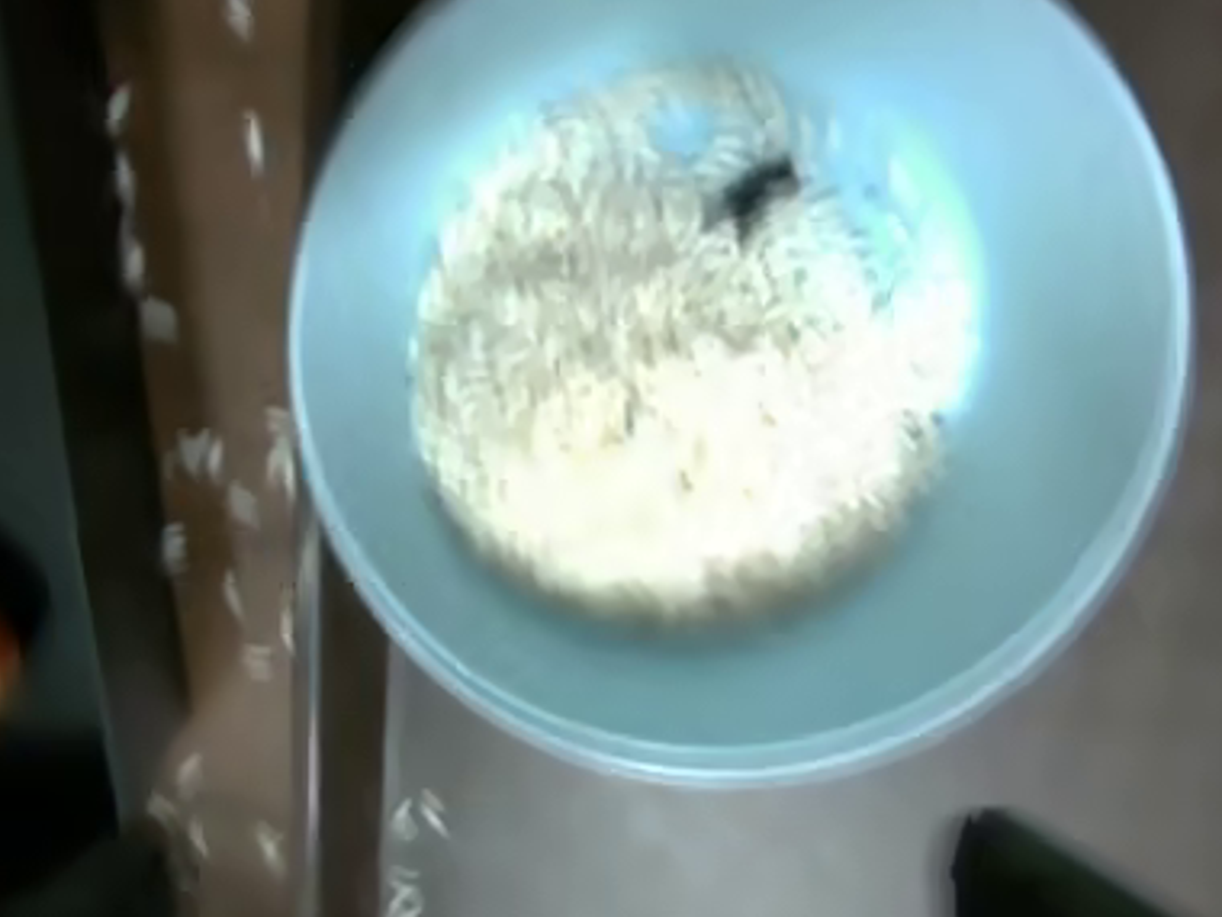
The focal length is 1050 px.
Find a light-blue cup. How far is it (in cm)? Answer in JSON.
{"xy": [914, 37], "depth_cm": 14.7}
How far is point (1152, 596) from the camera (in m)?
0.195
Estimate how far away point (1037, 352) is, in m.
0.164
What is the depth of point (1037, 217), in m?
0.157
